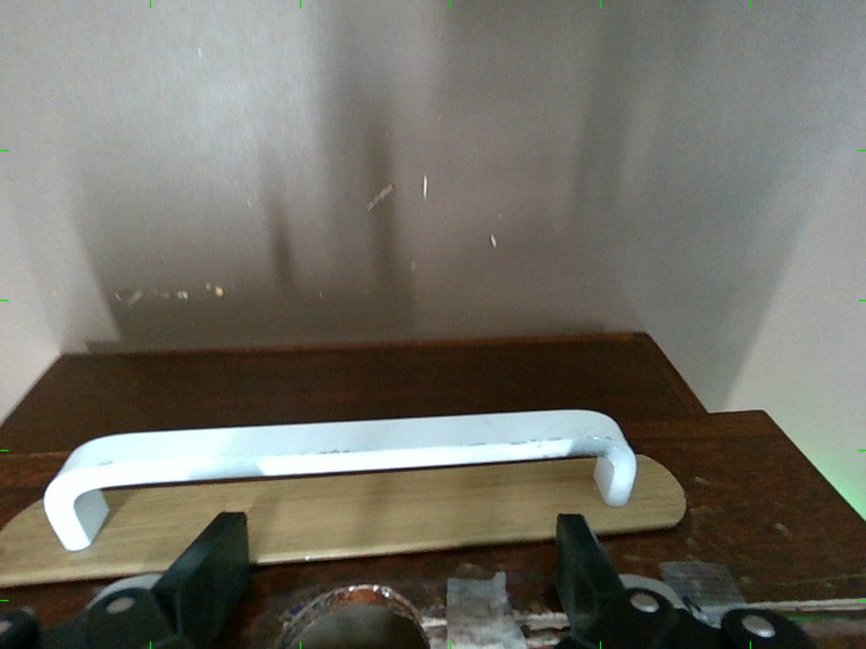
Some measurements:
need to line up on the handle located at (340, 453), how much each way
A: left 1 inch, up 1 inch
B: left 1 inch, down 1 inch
A
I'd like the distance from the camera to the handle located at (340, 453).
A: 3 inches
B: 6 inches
B
